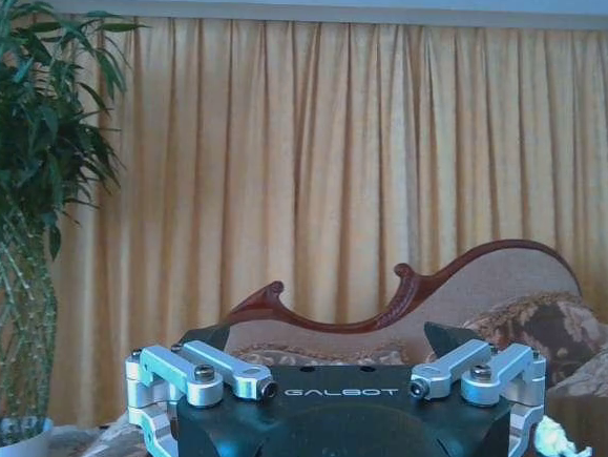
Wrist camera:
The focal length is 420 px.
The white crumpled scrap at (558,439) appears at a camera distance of 0.43 meters.
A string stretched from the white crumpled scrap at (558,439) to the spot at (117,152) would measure 2.34 meters.
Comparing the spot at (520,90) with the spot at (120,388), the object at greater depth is the spot at (520,90).
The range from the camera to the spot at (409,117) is 2.39 meters.
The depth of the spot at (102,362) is 2.23 meters.
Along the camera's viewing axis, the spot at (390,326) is 1.78 meters out.
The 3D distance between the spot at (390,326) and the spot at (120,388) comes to 1.35 meters.
